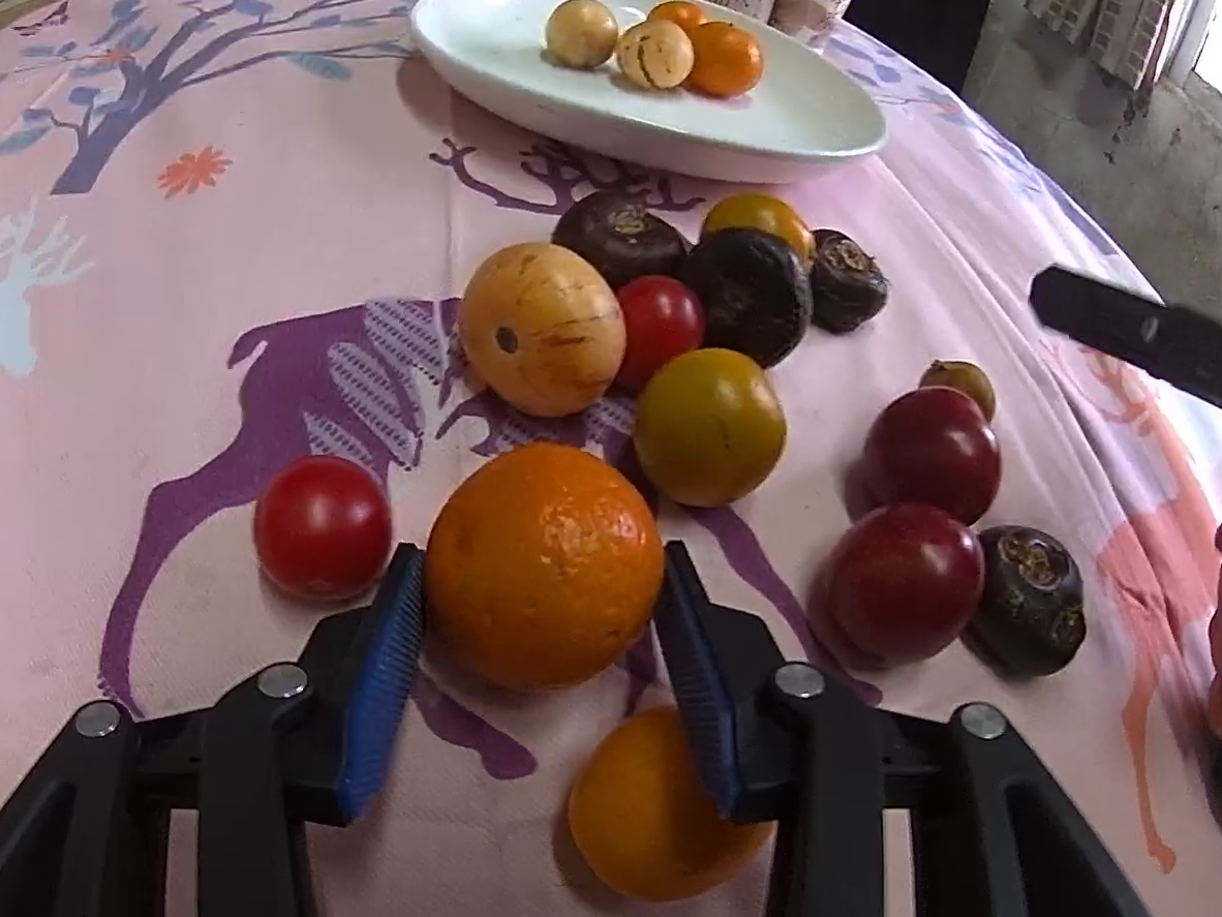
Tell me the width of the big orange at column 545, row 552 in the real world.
4.5 cm.
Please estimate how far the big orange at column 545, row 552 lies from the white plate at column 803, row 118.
31.8 cm.
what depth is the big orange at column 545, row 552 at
10.4 cm.
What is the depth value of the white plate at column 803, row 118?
31.3 cm.
